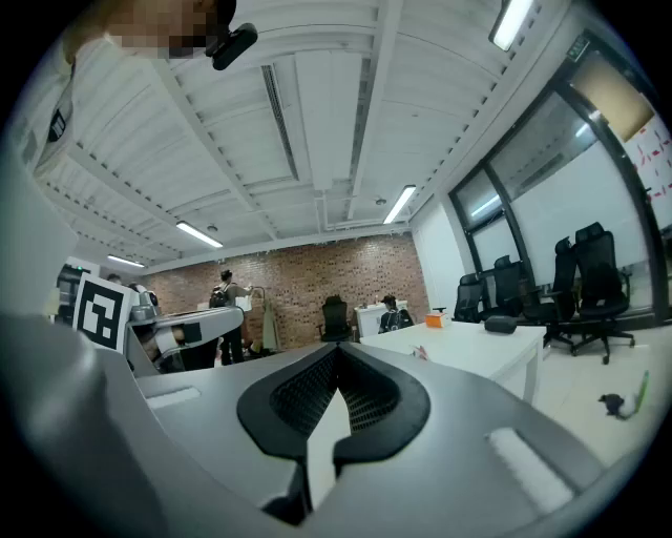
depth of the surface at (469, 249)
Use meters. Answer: roughly 2.40m
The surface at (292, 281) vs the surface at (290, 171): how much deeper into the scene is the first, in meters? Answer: roughly 1.45m
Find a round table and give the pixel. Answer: I'd need a view that shows the round table, and this one doesn't.
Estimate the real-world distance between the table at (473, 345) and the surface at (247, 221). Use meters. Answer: roughly 3.73m
